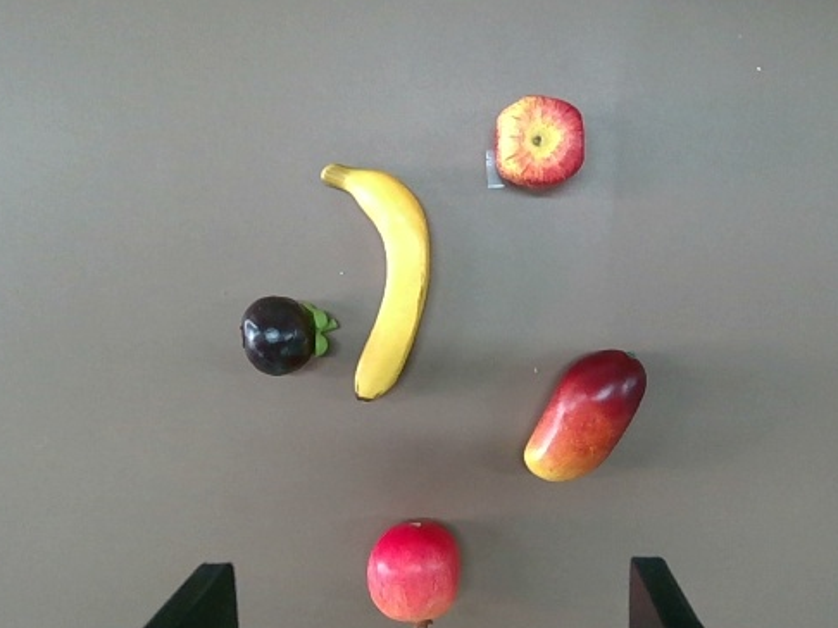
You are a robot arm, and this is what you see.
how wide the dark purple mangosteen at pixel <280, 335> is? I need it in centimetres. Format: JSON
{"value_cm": 6.8}
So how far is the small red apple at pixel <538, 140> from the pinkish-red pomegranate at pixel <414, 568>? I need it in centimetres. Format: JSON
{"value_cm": 34.0}
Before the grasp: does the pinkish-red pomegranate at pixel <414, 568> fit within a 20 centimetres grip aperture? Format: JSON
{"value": true}
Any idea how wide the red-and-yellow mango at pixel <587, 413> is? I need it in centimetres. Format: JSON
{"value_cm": 6.4}
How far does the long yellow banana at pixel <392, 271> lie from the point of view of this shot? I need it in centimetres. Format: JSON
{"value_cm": 52.2}
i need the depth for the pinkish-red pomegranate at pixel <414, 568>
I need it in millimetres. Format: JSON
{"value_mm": 525}
